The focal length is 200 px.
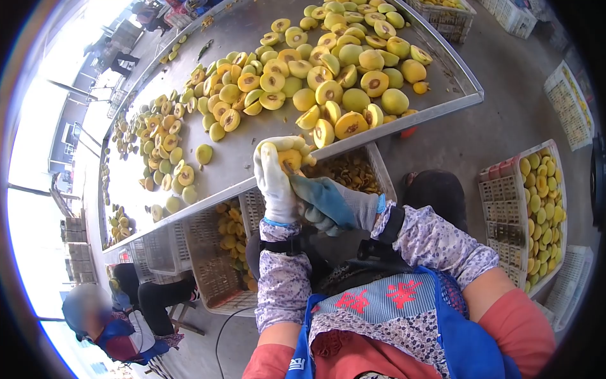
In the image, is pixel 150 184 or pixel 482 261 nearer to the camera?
pixel 482 261

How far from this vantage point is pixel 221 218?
0.84 metres

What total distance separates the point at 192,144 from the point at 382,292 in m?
0.63

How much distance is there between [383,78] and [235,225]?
79.2 centimetres

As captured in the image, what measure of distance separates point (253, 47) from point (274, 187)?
564 millimetres

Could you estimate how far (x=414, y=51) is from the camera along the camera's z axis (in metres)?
0.31

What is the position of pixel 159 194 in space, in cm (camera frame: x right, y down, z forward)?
(-54.1, 2.5, 59.7)

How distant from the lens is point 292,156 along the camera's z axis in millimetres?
314

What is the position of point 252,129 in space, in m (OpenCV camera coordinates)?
(-0.133, -0.156, 0.485)

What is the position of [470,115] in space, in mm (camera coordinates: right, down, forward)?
(678, -294, 536)

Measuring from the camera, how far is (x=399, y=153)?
0.69m

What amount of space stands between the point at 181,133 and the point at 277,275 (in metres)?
0.59

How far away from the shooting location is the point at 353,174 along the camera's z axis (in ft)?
2.23

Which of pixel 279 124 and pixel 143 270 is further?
pixel 143 270

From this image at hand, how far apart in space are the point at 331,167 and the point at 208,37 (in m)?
0.81

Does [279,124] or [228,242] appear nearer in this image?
[279,124]

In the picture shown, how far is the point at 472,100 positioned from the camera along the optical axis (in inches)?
10.02

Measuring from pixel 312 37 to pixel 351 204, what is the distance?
0.51 metres

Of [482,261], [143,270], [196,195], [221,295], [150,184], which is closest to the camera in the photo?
[482,261]

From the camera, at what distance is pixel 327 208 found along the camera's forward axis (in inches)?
11.08

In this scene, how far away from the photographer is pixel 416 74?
1.080 feet

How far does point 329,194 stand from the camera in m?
0.28

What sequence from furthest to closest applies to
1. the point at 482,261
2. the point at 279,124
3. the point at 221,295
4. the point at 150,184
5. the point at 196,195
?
the point at 221,295
the point at 150,184
the point at 196,195
the point at 279,124
the point at 482,261
